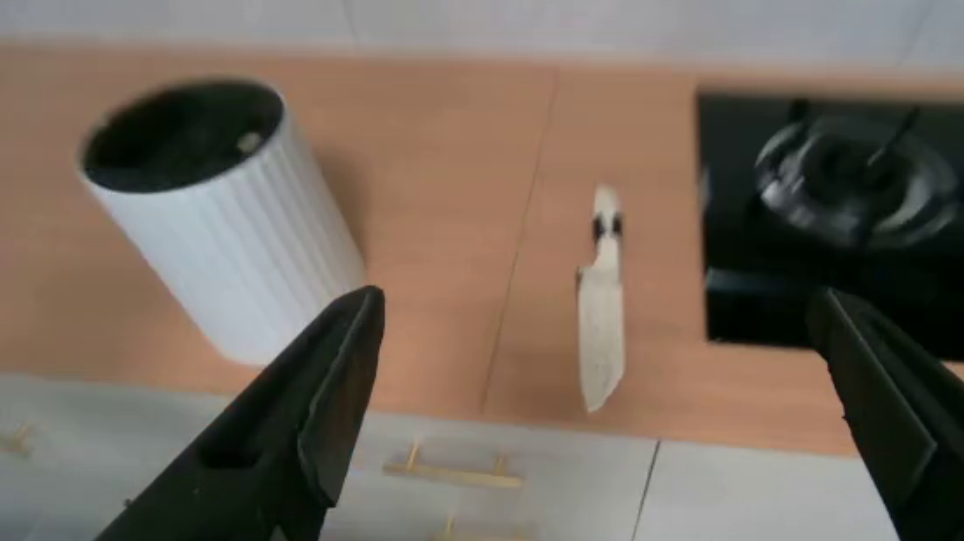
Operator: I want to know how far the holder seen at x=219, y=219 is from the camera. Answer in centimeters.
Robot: 38.3 centimeters
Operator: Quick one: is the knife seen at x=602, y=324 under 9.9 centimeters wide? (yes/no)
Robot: yes
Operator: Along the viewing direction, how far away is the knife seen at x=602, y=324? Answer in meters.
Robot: 0.510 meters
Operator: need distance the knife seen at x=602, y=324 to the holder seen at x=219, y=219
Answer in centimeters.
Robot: 30.5 centimeters
